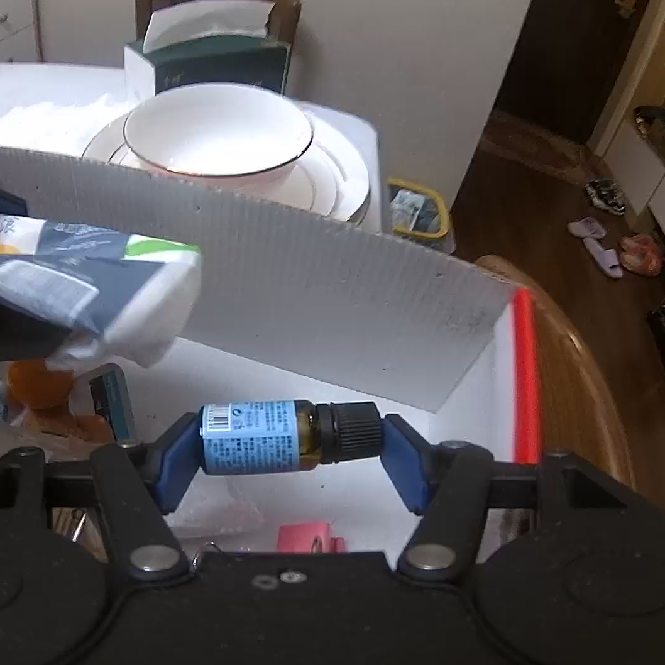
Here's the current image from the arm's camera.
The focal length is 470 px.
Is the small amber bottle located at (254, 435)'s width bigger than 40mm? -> no
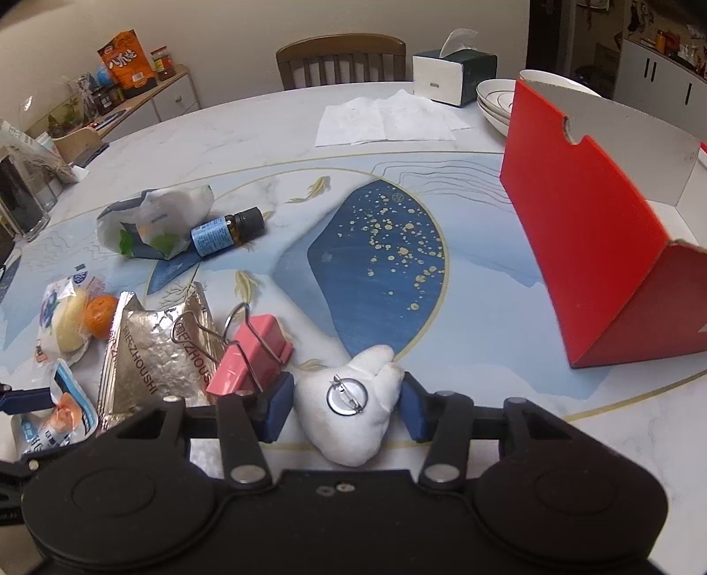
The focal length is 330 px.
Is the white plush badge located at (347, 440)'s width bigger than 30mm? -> yes
